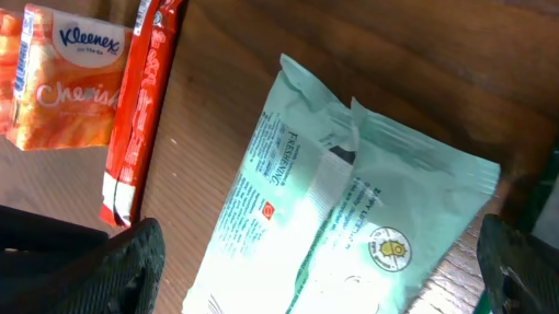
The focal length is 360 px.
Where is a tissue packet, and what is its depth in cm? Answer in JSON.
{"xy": [72, 55], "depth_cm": 18.3}
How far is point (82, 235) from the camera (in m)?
0.114
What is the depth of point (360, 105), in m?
0.118
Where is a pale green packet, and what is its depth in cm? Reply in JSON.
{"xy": [294, 170], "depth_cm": 11.8}
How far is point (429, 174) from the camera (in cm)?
10.2
